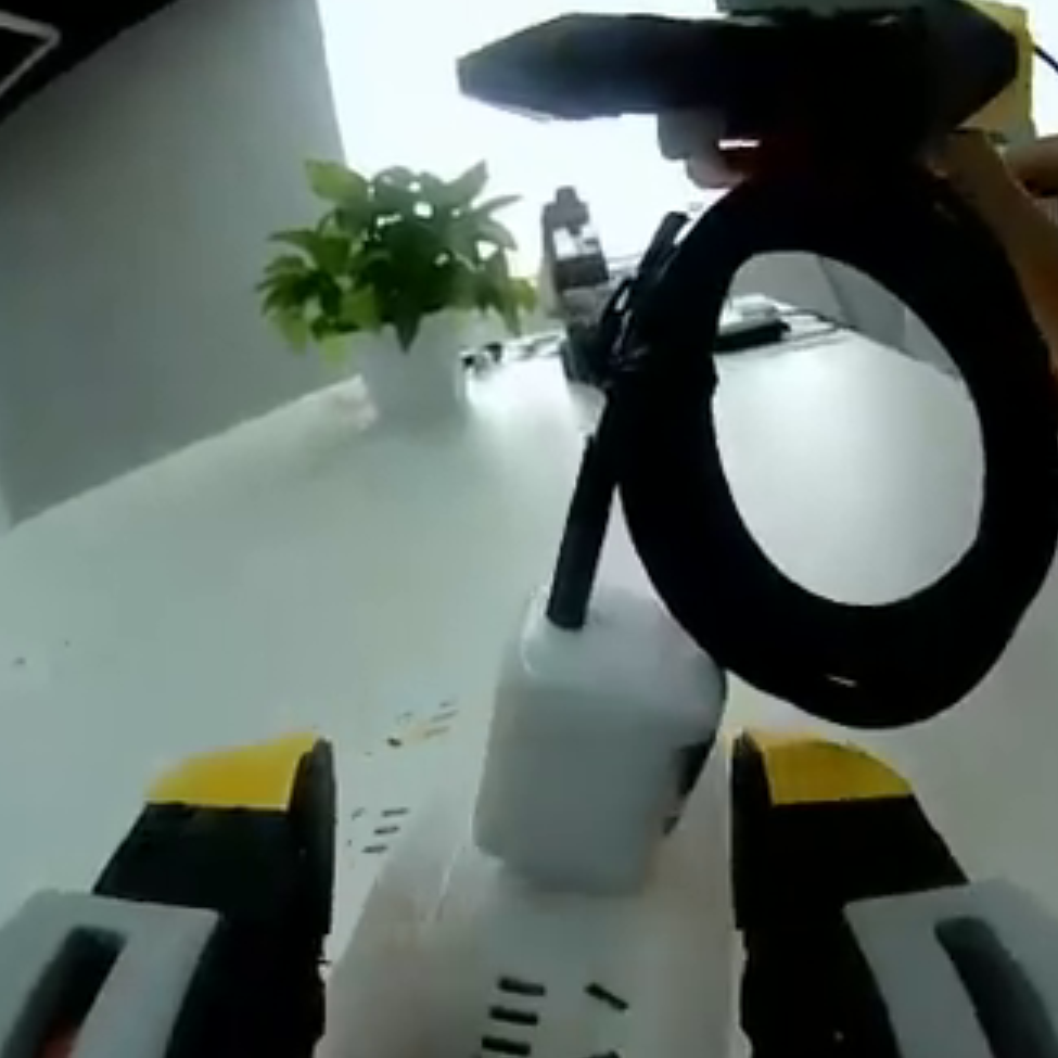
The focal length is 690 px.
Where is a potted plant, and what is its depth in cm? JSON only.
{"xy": [405, 255], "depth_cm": 83.3}
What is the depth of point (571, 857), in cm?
10.5
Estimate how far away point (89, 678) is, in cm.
30.2
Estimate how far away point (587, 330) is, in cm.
84.7
